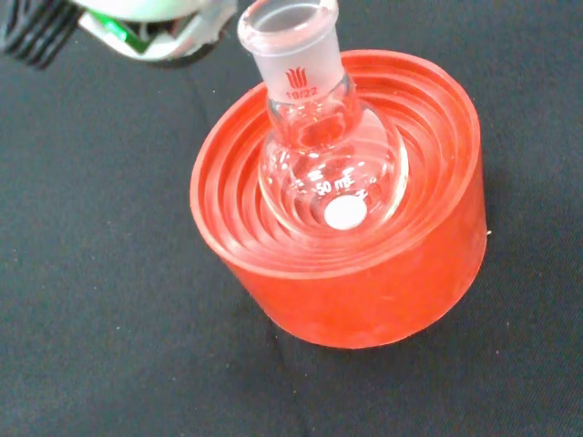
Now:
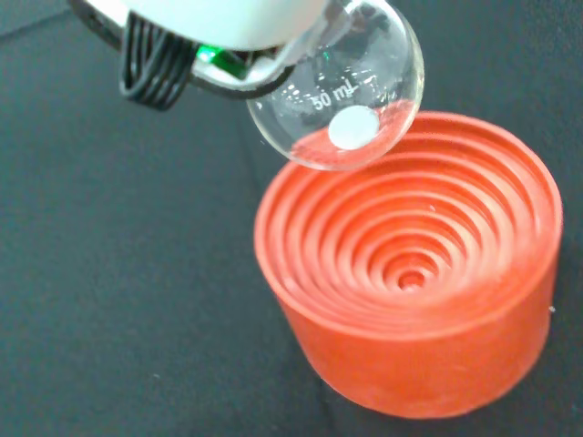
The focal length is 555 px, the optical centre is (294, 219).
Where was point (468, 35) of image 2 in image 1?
out of view
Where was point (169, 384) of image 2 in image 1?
[131, 335]
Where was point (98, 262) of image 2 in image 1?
[58, 224]
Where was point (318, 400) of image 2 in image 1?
[269, 338]
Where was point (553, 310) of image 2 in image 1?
[489, 233]
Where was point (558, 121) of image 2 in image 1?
[504, 41]
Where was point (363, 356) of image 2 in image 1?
[292, 294]
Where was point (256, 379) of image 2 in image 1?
[211, 323]
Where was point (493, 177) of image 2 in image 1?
[419, 106]
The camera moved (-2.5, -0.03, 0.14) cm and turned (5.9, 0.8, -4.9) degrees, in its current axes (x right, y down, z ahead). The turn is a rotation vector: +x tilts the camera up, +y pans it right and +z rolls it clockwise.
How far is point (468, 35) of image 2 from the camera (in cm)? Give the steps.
Same point in image 1: out of view, so can't triangulate
Depth ≈ 30.6 cm
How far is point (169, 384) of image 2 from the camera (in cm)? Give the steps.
Same point in image 1: (131, 335)
Lens distortion: small
With the camera's turn undone = (131, 335) rotated by (-5.9, -0.8, 4.9) degrees = (106, 381)
Shift in x = 106 - 169 = -63 px
Pixels from centre = 106 - 294 = -188 px
Depth = (focal length * move right - pixels from centre * move ahead) / shift = (555 * (-2.5) - (-188) * 0.14) / (-63) = (-1387.5 - (-26.32)) / (-63) = -1361.18 / (-63) = 21.6 cm
